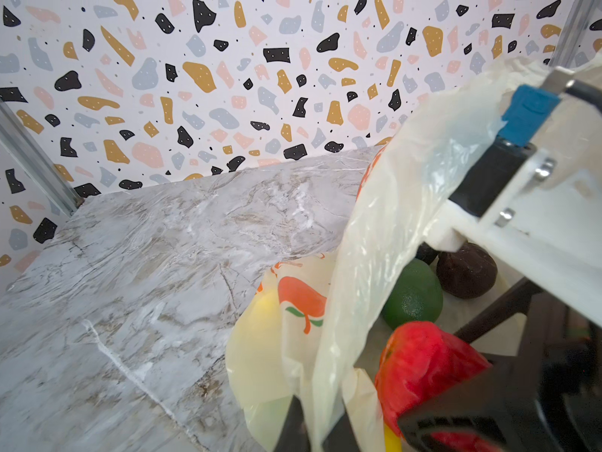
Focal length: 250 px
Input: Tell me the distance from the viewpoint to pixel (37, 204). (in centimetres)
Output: 56.8
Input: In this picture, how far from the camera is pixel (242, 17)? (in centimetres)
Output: 49.7
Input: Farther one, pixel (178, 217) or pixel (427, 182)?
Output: pixel (178, 217)
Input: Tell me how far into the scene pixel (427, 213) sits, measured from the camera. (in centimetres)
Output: 9.1
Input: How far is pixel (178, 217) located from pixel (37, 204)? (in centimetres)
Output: 31.6
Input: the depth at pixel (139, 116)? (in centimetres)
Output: 56.2
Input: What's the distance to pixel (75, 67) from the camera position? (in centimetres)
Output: 50.6
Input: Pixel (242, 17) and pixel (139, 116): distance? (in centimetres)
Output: 27.7
